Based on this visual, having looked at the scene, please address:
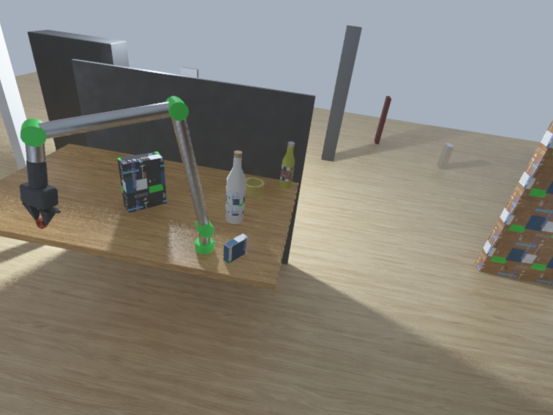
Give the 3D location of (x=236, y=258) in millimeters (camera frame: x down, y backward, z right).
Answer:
(180, -1220, -142)

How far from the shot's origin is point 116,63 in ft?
7.386

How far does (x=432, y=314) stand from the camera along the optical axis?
6.711ft

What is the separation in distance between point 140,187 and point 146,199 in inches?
2.46

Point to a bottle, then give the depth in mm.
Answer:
[235, 192], 1328 mm

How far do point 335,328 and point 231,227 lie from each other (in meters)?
0.914

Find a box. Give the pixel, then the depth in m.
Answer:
(235, 248), 1.191 m

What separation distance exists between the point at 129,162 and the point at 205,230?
0.421m

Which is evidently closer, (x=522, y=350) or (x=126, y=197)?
(x=126, y=197)

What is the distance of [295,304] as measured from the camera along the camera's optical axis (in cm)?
199.6

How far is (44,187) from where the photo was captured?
34.69 inches

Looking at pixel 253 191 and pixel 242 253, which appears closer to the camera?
pixel 242 253

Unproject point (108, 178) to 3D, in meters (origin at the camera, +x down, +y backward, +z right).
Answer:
(-0.134, -1.602, -0.786)

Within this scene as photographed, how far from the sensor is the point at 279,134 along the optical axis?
5.995 ft

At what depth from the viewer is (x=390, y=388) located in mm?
1618

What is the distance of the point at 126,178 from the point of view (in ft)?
4.307

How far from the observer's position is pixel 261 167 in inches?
76.50

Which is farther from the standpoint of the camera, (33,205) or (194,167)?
(194,167)

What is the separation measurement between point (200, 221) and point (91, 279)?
3.985ft
